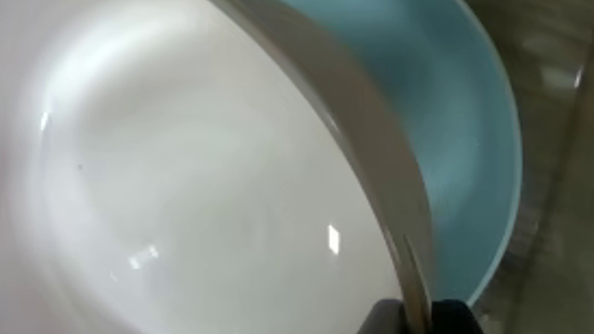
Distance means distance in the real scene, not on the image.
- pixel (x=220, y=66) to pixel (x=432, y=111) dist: 0.08 m
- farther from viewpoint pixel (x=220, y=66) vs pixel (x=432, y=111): Pixel (x=432, y=111)
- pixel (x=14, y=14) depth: 0.13 m
